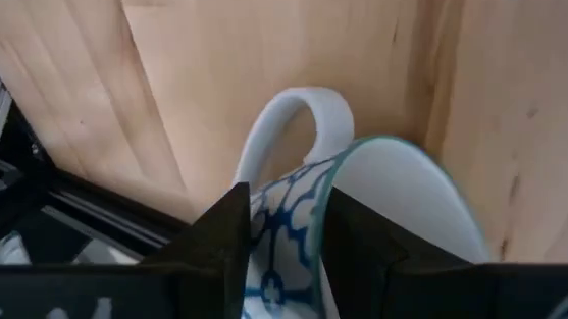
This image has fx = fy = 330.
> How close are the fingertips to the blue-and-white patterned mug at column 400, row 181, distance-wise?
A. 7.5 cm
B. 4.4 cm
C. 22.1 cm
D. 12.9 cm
B.
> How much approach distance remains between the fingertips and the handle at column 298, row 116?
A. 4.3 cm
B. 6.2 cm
A.
